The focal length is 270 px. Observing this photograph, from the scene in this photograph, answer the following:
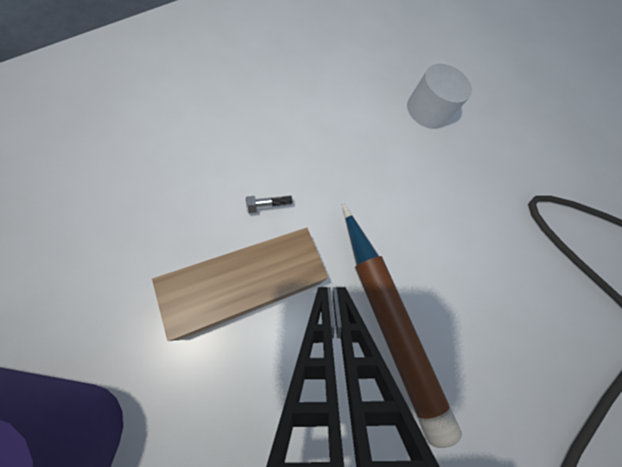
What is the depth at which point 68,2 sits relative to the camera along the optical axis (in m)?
1.392

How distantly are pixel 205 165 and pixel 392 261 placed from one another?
12.5 centimetres

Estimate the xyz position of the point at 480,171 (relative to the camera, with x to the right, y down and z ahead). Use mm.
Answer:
(123, -45, 199)

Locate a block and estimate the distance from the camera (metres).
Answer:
(237, 284), 0.124 metres

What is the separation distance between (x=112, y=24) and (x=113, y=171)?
0.383 feet

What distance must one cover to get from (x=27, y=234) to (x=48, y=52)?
122 mm

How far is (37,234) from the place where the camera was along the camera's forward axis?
0.443 ft

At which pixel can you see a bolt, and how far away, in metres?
(266, 202), 0.154 metres

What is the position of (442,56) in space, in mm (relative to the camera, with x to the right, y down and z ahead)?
(114, -152, 237)

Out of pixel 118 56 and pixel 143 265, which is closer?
pixel 143 265

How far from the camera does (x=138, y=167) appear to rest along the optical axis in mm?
156

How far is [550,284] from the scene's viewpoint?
0.577ft

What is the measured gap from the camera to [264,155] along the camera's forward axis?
17.3 centimetres

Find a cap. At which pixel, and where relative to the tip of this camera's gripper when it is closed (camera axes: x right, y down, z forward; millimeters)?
(439, 96), offset (76, -116, 61)

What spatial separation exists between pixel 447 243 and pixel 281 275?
11.1cm

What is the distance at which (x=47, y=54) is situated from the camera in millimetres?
171

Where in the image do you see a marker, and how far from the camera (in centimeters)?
(403, 342), 13.2 centimeters

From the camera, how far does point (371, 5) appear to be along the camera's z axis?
245mm

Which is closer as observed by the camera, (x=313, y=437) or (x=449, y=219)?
(x=313, y=437)

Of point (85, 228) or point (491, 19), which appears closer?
point (85, 228)

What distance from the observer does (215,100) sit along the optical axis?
0.181 meters
